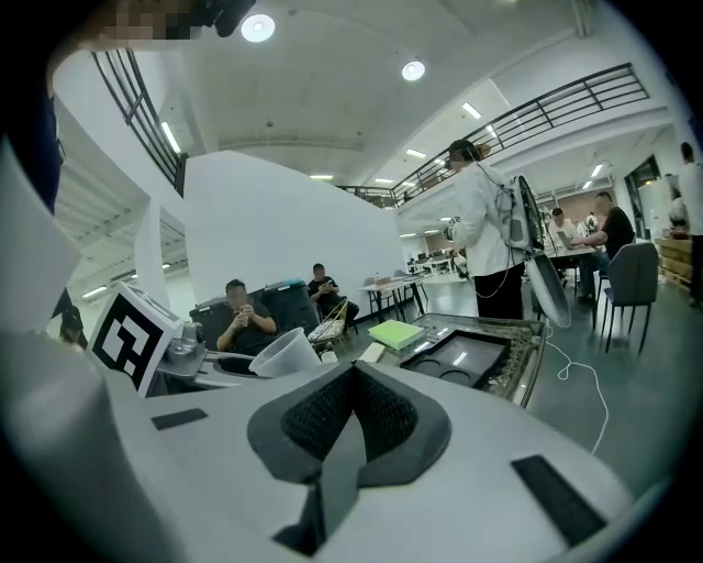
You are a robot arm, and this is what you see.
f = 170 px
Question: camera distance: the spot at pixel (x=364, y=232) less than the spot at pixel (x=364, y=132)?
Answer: yep

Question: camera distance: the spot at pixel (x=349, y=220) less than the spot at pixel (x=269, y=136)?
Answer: yep

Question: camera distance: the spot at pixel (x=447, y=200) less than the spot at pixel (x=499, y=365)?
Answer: nope

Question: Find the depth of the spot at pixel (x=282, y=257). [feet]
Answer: 8.1

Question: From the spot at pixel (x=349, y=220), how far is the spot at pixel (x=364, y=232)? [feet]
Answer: 1.3

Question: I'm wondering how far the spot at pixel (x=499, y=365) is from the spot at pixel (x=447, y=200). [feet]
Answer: 17.0

